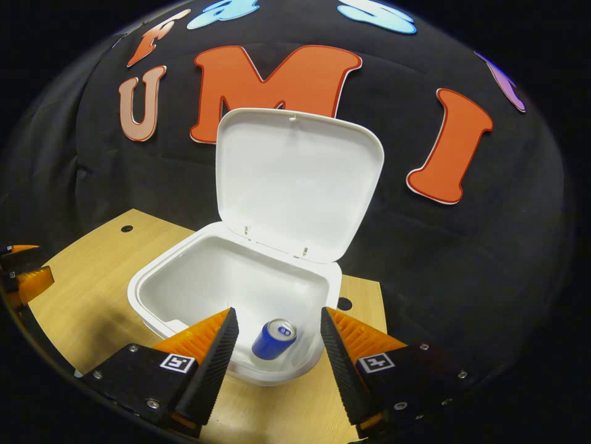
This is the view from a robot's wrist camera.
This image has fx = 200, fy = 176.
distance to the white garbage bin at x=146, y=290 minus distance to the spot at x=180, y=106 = -0.18 m
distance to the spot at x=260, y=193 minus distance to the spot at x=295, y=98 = -0.06 m
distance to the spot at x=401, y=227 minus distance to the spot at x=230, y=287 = 0.10 m
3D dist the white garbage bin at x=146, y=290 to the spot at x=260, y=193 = 0.19 m
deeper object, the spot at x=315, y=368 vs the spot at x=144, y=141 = The spot at x=144, y=141
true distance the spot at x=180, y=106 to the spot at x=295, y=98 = 0.29 m
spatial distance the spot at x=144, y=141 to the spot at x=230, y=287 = 0.56 m
